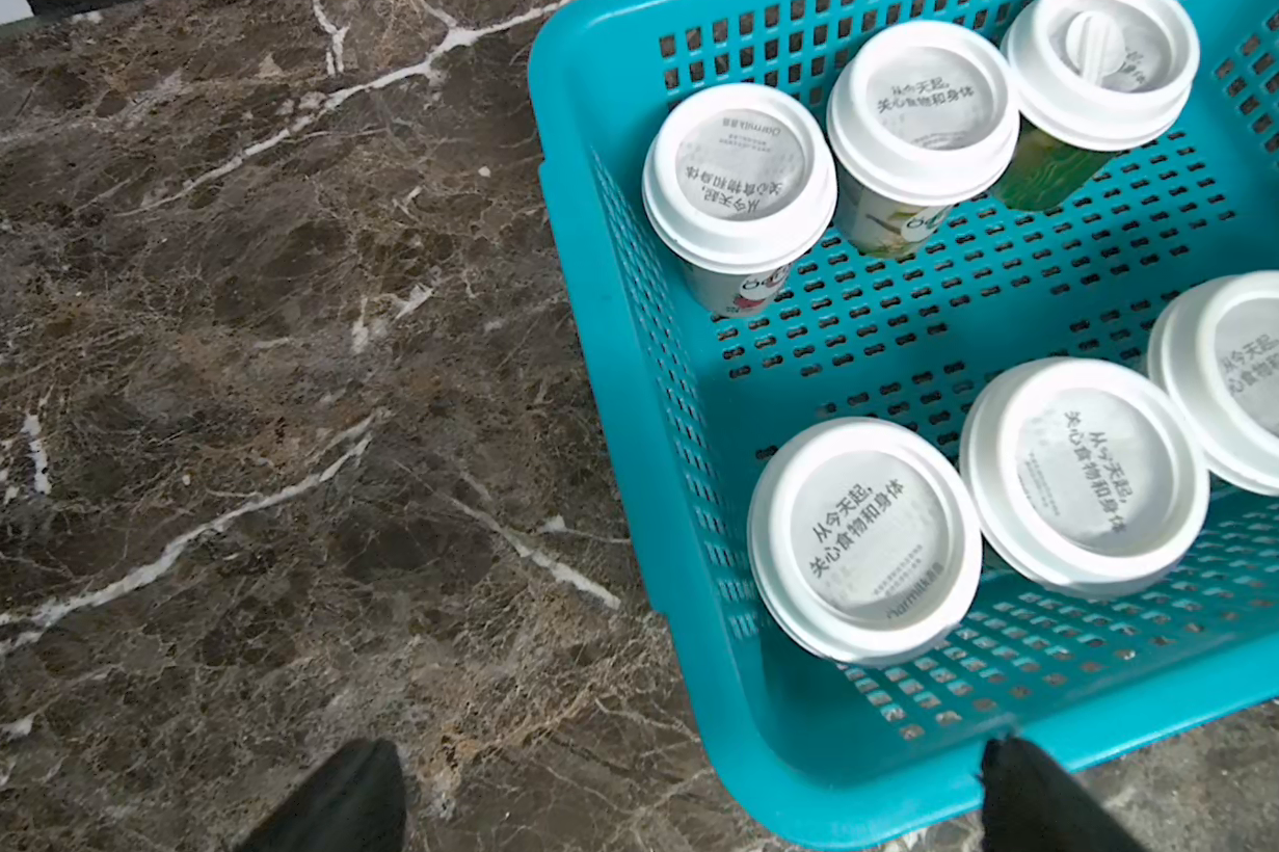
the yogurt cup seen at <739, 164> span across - 6.7 cm
